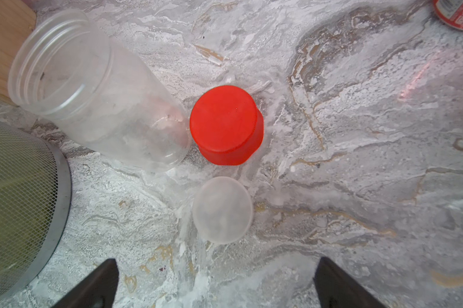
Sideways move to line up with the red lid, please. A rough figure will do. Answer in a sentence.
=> The arm's lateral step to align the jaws with the red lid is 10 millimeters right.
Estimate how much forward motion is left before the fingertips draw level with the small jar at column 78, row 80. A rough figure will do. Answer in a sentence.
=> Projected onto the approach axis, the distance from the fingertips to the small jar at column 78, row 80 comes to 49 millimeters.
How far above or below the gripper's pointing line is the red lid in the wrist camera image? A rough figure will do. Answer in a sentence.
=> In the eye-in-hand camera, the up/down gap between the gripper's aim and the red lid is 32 millimeters up.
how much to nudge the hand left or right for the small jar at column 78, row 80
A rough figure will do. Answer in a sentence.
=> The side offset from the fingertips to the small jar at column 78, row 80 works out to 73 millimeters left.
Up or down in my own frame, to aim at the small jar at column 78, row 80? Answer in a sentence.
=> For the jaws to point directly at the small jar at column 78, row 80, the camera frame direction is up.
